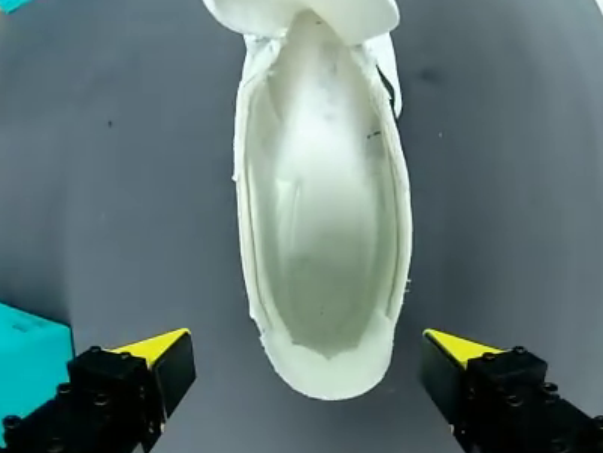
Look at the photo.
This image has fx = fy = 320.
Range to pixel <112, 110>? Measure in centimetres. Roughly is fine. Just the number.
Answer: 23
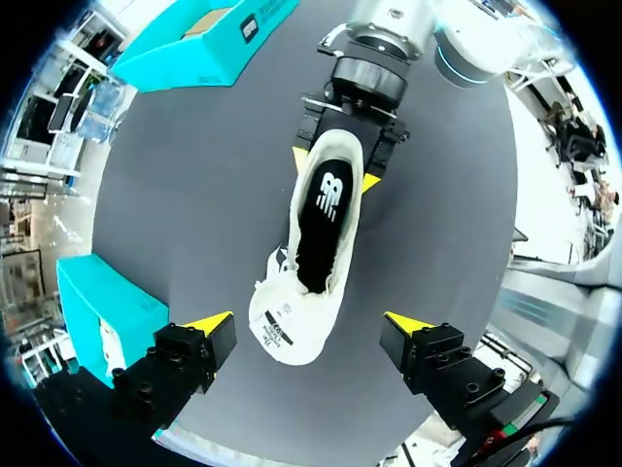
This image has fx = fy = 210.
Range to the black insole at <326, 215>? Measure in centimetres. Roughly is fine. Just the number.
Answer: 26
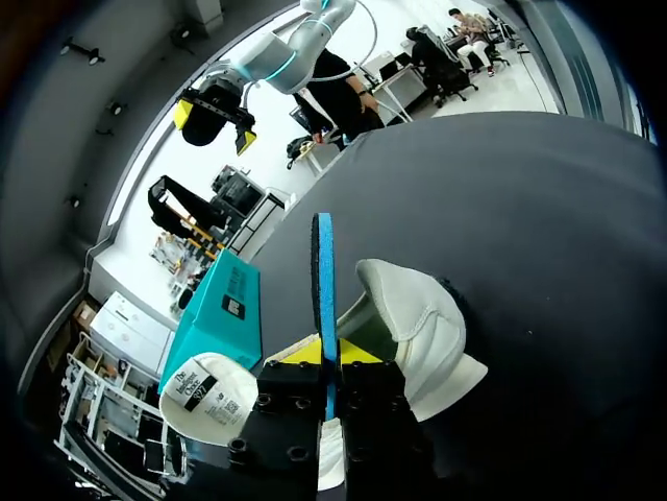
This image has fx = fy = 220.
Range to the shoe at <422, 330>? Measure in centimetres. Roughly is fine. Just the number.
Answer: 9
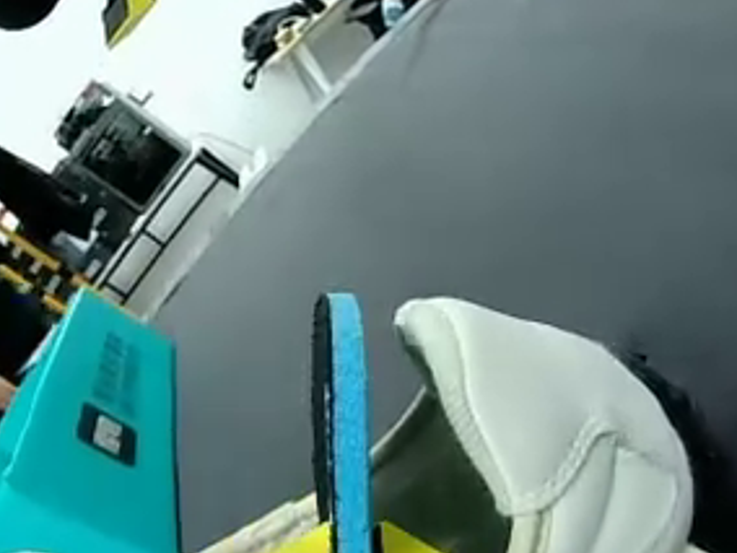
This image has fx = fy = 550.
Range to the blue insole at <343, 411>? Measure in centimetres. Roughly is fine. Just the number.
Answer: 11
